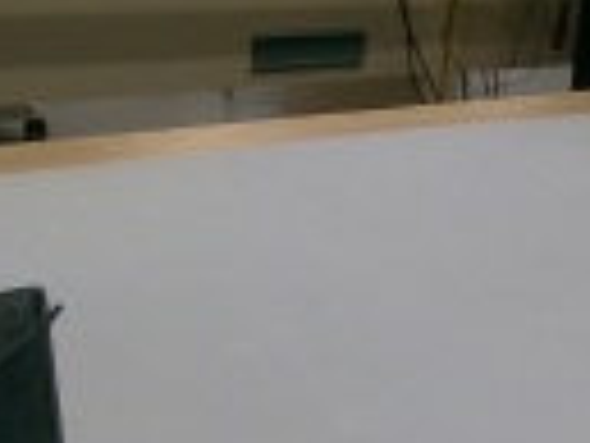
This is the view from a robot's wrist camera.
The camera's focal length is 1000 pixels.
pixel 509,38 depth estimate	1783 mm
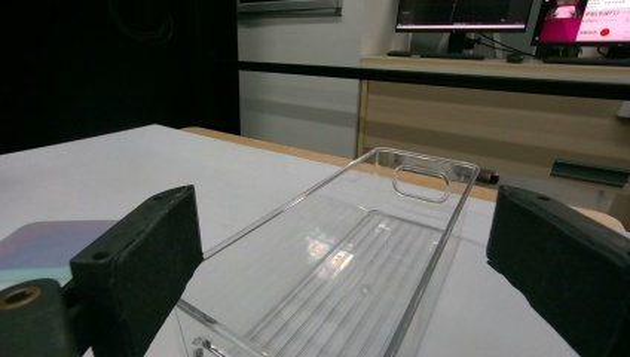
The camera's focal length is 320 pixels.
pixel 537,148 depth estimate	1214 mm
